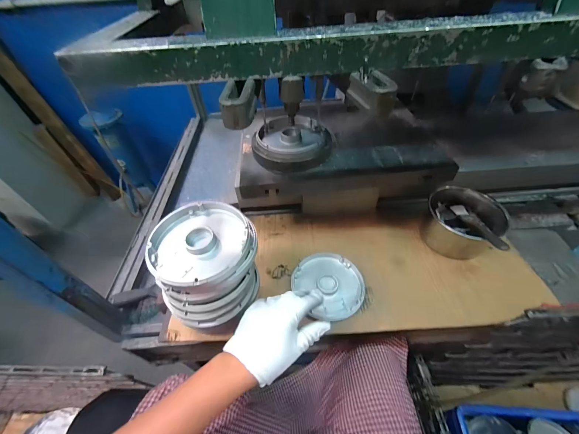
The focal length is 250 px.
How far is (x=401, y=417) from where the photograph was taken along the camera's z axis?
43.5 centimetres

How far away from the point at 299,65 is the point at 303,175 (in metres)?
0.234

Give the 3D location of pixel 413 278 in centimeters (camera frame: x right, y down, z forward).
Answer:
(25.8, 12.7, 52.3)

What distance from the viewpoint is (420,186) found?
52.4 cm

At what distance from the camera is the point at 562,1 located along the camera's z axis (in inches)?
9.64

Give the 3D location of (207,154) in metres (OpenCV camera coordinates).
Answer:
(-0.362, -0.277, 1.114)

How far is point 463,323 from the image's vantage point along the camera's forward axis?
0.455m

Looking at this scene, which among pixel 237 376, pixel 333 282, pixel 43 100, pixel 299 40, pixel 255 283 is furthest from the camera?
pixel 43 100

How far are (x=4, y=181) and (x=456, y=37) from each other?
7.460 feet

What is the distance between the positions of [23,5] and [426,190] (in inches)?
79.17

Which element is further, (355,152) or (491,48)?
(355,152)

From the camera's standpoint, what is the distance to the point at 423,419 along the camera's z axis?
0.701 metres

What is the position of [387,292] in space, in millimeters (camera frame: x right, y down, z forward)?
(201, 155, 518)

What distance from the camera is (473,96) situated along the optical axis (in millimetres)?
1006

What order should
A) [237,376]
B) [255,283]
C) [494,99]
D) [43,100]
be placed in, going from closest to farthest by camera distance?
[237,376] → [255,283] → [494,99] → [43,100]

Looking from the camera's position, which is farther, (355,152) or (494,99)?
(494,99)

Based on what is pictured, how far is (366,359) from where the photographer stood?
1.740 ft

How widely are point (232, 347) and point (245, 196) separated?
26.5cm

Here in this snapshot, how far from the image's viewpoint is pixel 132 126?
4.906 feet

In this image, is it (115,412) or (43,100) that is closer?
(115,412)

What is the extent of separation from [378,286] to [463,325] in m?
0.155

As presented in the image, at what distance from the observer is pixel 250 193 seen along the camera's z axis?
1.590ft

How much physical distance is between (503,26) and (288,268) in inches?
18.42
